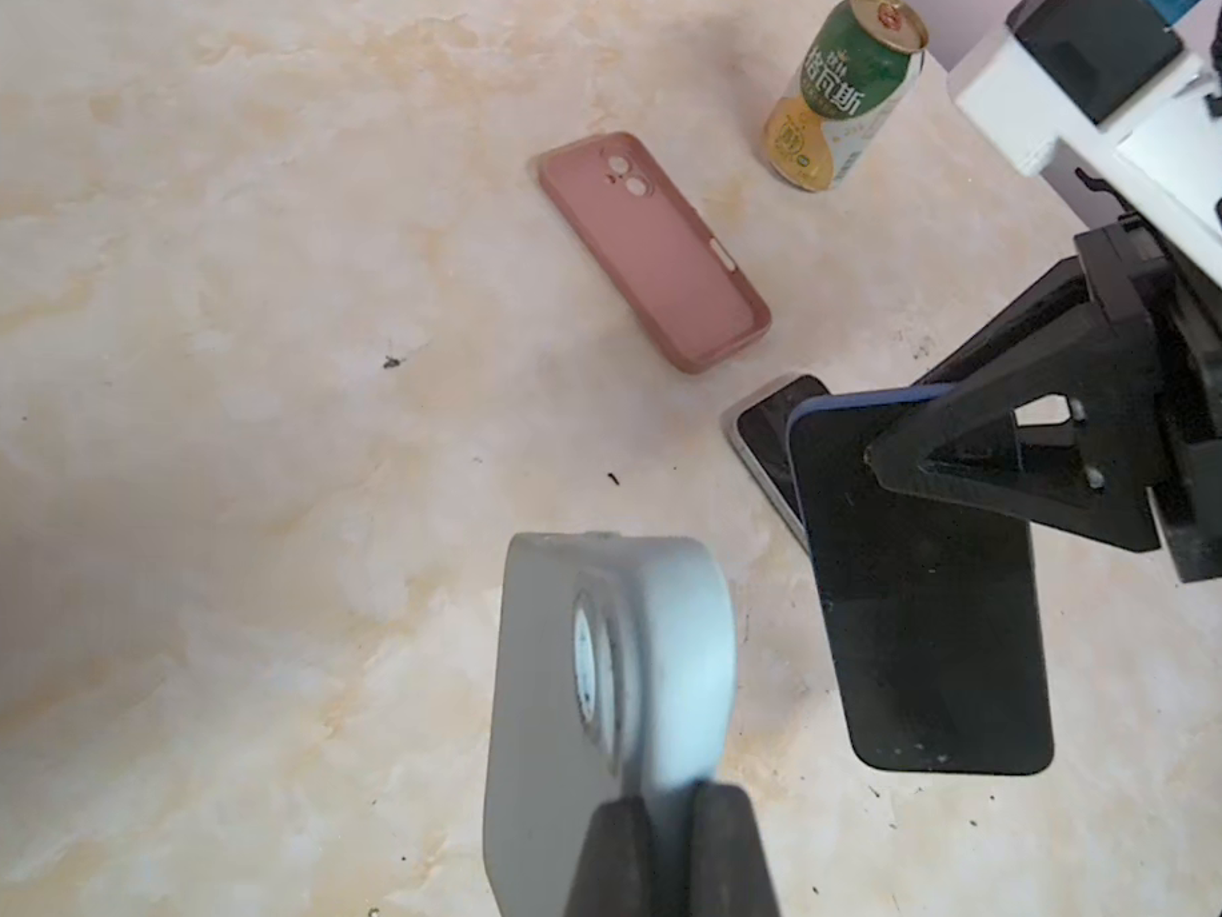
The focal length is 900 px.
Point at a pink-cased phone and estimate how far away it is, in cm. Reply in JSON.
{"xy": [602, 176], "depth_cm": 53.8}
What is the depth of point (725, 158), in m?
0.600
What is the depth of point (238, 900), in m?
0.289
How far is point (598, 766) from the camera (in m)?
0.102
